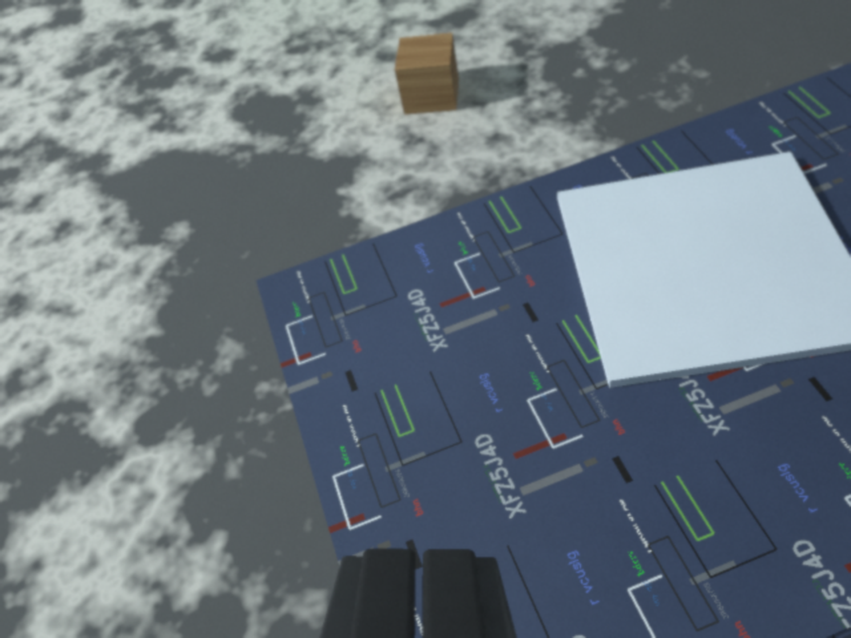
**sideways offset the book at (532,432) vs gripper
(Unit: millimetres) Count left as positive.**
-28

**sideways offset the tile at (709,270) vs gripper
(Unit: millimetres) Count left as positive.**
-80

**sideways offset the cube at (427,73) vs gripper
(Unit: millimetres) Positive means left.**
-2

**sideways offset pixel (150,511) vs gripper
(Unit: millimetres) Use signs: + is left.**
73

